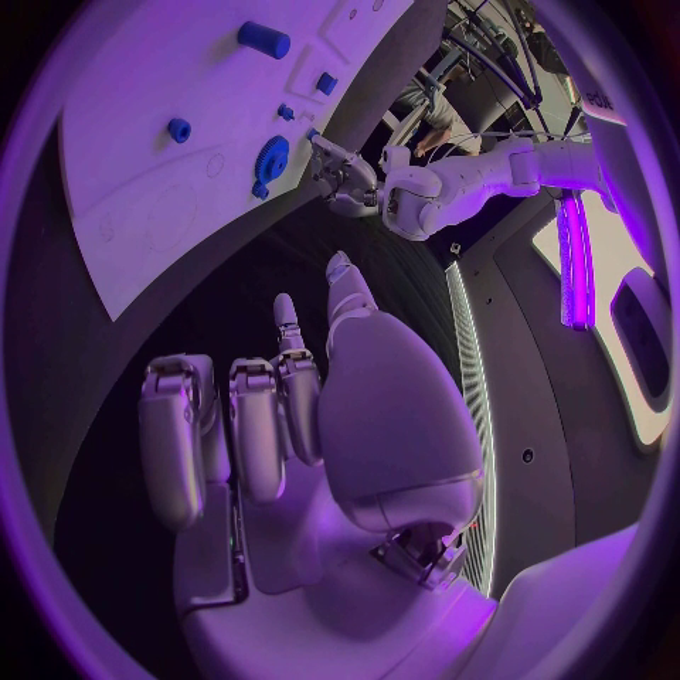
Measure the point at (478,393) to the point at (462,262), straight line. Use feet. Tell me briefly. Straight line: 6.4 feet.
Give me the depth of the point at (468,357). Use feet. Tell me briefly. Depth: 5.3 feet.
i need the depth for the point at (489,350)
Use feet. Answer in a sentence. I'd say 4.7 feet.
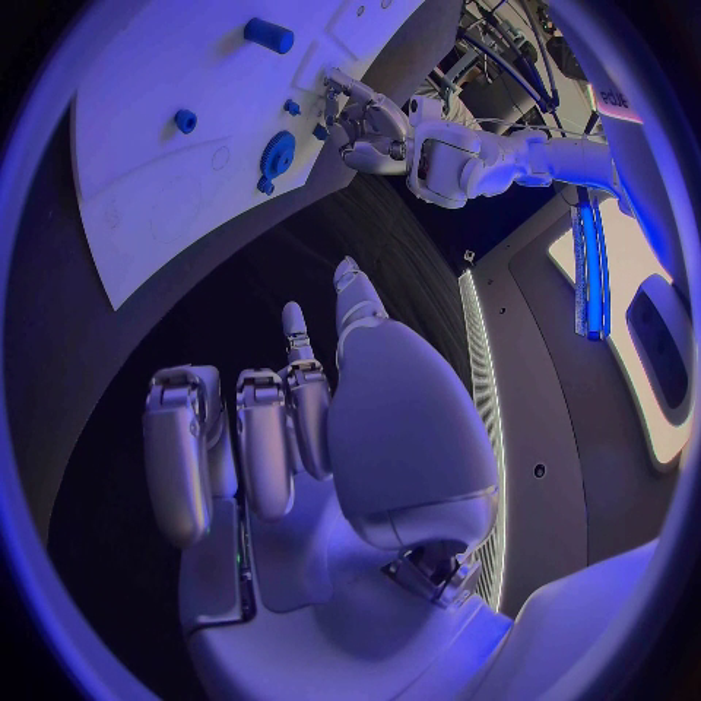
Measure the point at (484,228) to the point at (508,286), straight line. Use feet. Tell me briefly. Straight line: 3.5 feet.
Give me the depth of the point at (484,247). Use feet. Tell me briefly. Depth: 8.0 feet.
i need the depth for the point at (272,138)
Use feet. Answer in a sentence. I'd say 0.6 feet.
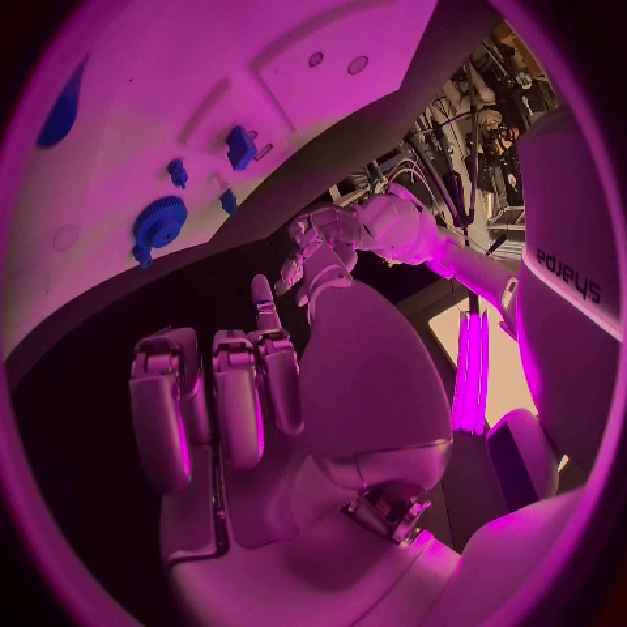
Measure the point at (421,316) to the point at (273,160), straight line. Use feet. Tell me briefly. Straight line: 9.3 feet.
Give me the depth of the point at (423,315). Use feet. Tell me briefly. Depth: 7.7 feet.
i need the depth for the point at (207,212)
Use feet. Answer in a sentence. I'd say 0.7 feet.
